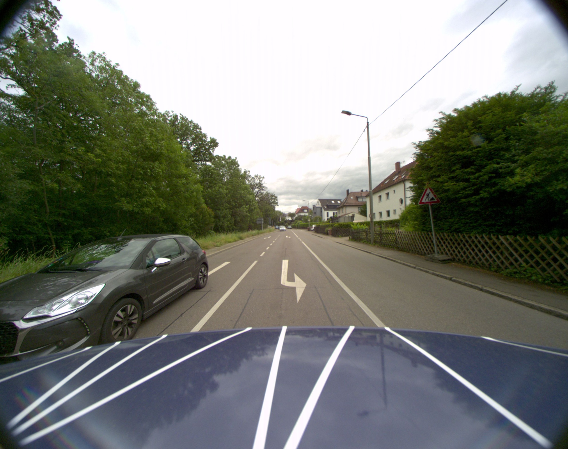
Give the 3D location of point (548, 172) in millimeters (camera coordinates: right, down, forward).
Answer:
(5703, -1166, 4316)

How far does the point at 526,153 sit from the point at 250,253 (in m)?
11.7

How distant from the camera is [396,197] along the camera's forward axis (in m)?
29.1

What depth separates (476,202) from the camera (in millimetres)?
5776

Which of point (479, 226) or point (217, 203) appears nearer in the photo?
point (479, 226)

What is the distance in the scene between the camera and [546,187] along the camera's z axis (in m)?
4.49

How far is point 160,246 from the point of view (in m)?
3.91

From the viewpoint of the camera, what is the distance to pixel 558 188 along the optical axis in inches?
171

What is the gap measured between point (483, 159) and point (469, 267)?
3.36 meters

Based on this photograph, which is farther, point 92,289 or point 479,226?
point 479,226

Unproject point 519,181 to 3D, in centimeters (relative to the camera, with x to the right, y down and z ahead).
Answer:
(555, -108, 473)

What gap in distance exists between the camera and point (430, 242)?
333 inches

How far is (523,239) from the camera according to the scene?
5.33 meters

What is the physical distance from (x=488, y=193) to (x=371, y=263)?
4.38 meters

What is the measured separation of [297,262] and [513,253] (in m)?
6.59

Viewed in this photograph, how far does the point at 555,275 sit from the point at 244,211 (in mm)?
33087

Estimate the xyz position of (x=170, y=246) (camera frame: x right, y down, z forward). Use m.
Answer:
(-2.46, 0.42, 4.28)

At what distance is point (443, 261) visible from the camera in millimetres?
7054

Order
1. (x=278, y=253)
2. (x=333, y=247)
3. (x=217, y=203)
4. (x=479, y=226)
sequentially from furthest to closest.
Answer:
1. (x=217, y=203)
2. (x=333, y=247)
3. (x=278, y=253)
4. (x=479, y=226)

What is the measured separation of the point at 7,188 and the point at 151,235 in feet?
37.8

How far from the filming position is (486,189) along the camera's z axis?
5823 millimetres

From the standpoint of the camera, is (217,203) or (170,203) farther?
(217,203)

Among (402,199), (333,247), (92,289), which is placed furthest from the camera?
(402,199)
